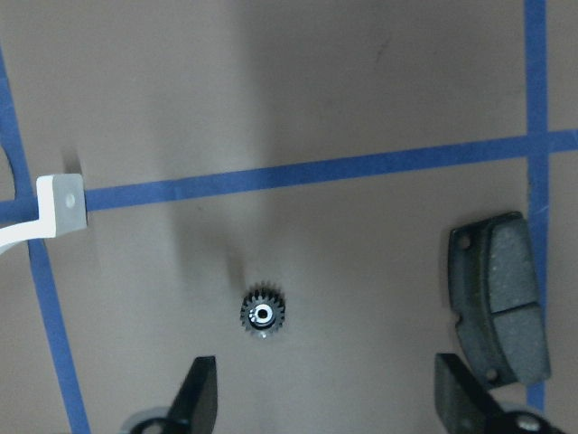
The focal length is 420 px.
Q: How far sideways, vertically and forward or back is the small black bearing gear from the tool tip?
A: To get to the small black bearing gear: 2.6 centimeters to the left, 1.1 centimeters up and 4.2 centimeters forward.
